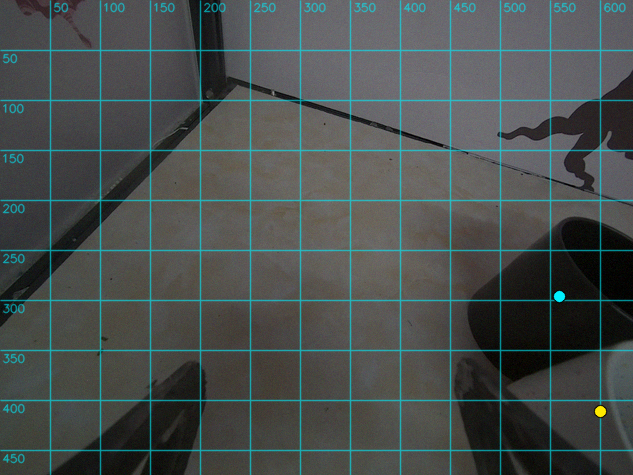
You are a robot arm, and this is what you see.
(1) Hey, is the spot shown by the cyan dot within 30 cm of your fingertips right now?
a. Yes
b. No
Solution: a
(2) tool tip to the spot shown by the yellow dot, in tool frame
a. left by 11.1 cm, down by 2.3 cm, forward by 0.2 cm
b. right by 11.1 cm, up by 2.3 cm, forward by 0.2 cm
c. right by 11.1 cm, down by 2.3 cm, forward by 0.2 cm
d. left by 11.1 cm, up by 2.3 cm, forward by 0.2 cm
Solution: c
